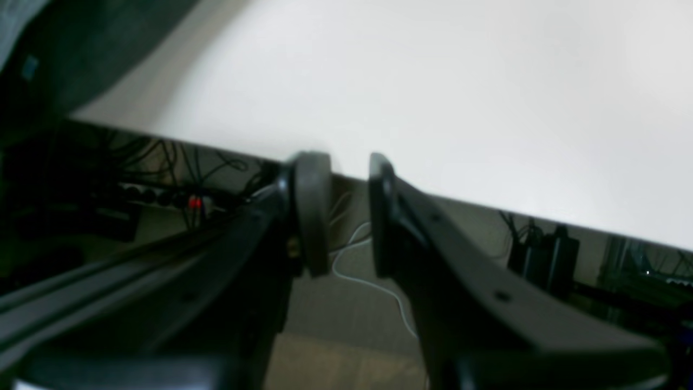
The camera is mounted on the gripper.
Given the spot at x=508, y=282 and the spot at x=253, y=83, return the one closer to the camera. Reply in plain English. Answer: The spot at x=508, y=282 is the nearer one.
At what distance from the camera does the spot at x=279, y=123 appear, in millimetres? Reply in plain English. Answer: Roughly 128mm from the viewpoint.
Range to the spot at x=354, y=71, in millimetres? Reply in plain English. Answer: About 129mm from the camera.
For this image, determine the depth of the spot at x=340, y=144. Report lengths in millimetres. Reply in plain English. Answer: Looks like 130mm.
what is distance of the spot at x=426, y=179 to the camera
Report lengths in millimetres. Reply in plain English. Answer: I'd estimate 133mm.
